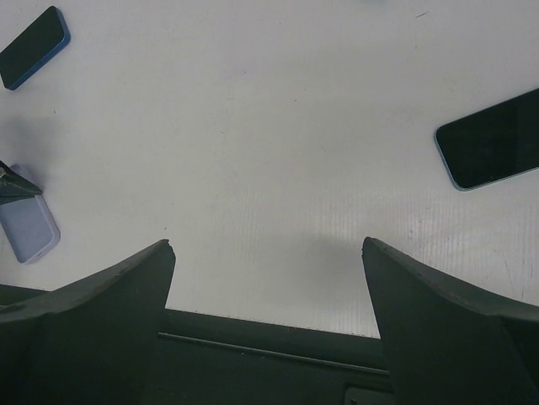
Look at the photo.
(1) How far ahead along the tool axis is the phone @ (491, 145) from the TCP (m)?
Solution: 0.163 meters
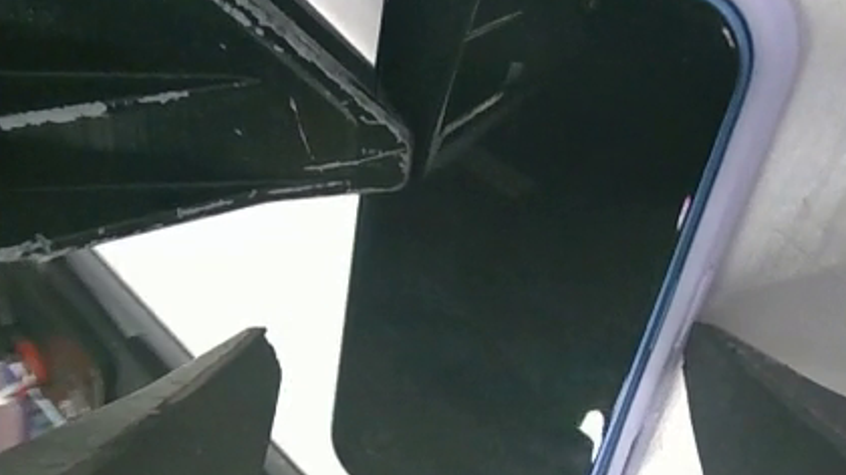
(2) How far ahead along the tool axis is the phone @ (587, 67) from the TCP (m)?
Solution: 0.027 meters
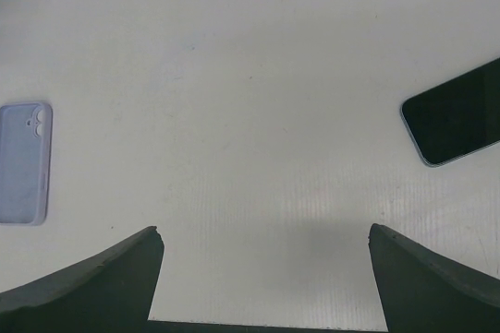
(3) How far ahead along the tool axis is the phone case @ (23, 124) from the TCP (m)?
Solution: 0.268 meters
